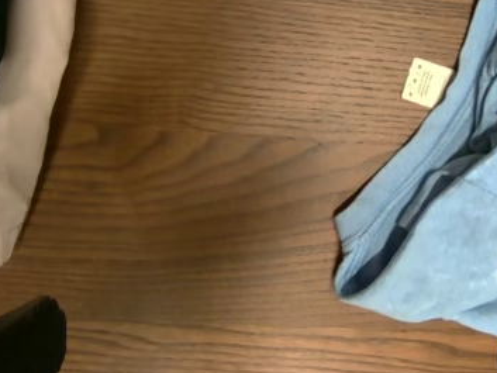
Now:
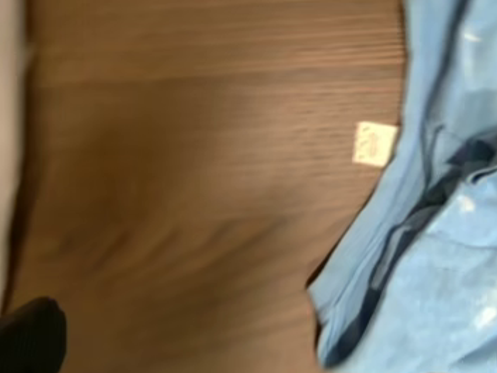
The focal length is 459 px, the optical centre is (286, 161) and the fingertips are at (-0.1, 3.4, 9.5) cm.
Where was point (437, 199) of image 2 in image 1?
[481, 148]
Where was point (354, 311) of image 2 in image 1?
[378, 246]
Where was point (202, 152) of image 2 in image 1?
[250, 63]
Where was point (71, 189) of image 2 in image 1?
[115, 80]
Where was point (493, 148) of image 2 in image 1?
out of view
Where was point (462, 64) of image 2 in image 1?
out of view
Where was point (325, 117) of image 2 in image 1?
[381, 48]
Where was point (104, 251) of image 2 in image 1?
[141, 148]
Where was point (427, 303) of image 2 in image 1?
[452, 248]
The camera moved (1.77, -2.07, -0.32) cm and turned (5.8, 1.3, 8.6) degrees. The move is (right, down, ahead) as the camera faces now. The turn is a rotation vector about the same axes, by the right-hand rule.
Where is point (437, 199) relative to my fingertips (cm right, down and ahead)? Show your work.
In image 1: (481, 148)
Lens distortion: small
With the camera's turn undone = (481, 148) rotated by (-5.8, -1.3, -8.6) degrees = (468, 166)
Parallax in y = 166 - 199 = -33 px
Pixels from centre = 166 - 161 = 5 px
Depth = (focal length · move down - pixels from centre · move ahead) / parallax = (459 · (-2.07) - 5 · (-0.32)) / (-33) = (-950.13 - (-1.6)) / (-33) = -948.53 / (-33) = 28.7 cm
Right of the camera = (x - centre x) · depth / focal length = (437 - 286) · 28.7 / 459 = 9.4 cm
Down from the camera = (y - centre y) · depth / focal length = (199 - 161) · 28.7 / 459 = 2.4 cm
From the fingertips = (right, down, depth) - fingertips = (9.4, 2.4, 28.7) - (-0.1, 3.4, 9.5) = (9.5, -1.0, 19.2) cm
If I closed now, would that point be between the fingertips? no
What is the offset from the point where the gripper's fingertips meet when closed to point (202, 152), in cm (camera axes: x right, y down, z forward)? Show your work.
In image 1: (250, 63)
Lens distortion: small
With the camera's turn undone = (250, 63) rotated by (-5.8, -1.3, -8.6) degrees = (230, 118)
Parallax in y = 118 - 152 = -34 px
Pixels from centre = 118 - 161 = -43 px
Depth = (focal length · move down - pixels from centre · move ahead) / parallax = (459 · (-2.07) - (-43) · (-0.32)) / (-34) = (-950.13 - 13.76) / (-34) = -963.89 / (-34) = 28.3 cm
Right of the camera = (x - centre x) · depth / focal length = (202 - 286) · 28.3 / 459 = -5.2 cm
Down from the camera = (y - centre y) · depth / focal length = (152 - 161) · 28.3 / 459 = -0.6 cm
From the fingertips = (right, down, depth) - fingertips = (-5.2, -0.6, 28.3) - (-0.1, 3.4, 9.5) = (-5.1, -4.0, 18.8) cm
If I closed now, would that point be between the fingertips? no
